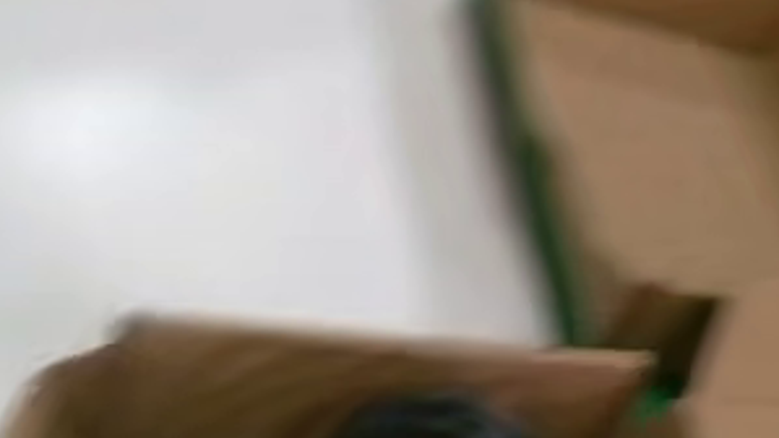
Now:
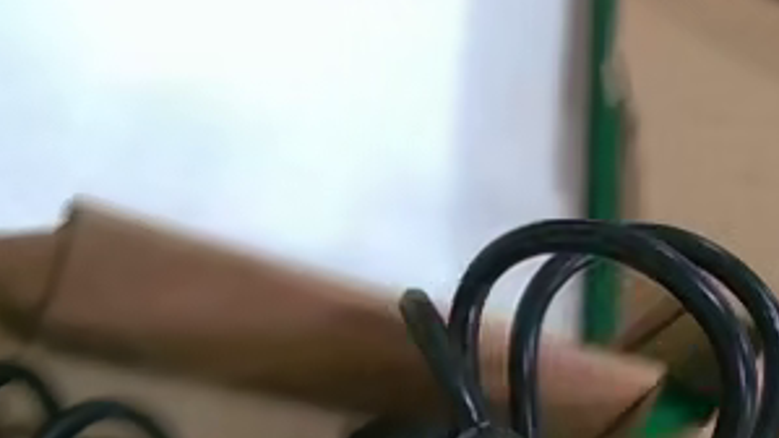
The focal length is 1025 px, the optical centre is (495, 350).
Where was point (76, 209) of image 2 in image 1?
[135, 322]
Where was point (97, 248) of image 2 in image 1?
[157, 351]
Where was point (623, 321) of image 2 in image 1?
[594, 326]
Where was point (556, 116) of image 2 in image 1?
[484, 165]
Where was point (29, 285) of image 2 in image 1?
[95, 401]
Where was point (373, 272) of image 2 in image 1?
[368, 333]
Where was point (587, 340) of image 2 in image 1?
[563, 351]
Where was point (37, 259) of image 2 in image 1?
[102, 375]
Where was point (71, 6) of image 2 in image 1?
[46, 159]
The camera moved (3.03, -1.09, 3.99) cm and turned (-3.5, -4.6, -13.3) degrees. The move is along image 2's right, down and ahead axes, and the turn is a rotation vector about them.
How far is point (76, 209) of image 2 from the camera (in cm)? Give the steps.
Same point in image 1: (135, 322)
Lens distortion: small
Without the rotation = (135, 322) rotated by (3.5, 4.6, 13.3) degrees = (245, 190)
Parallax in x = 245 - 76 = 169 px
Pixels from centre = 245 - 495 = -250 px
Depth = (focal length · move right - pixels from centre · move ahead) / parallax = (1025 · 3.03 - (-250) · 3.99) / 169 = (3105.75 - (-997.5)) / 169 = 4103.25 / 169 = 24.3 cm
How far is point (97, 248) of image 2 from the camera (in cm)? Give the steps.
Same point in image 1: (157, 351)
Lens distortion: small
Without the rotation = (157, 351) rotated by (3.5, 4.6, 13.3) degrees = (260, 222)
Parallax in x = 260 - 97 = 163 px
Pixels from centre = 260 - 495 = -235 px
Depth = (focal length · move right - pixels from centre · move ahead) / parallax = (1025 · 3.03 - (-235) · 3.99) / 163 = (3105.75 - (-937.65)) / 163 = 4043.4 / 163 = 24.8 cm
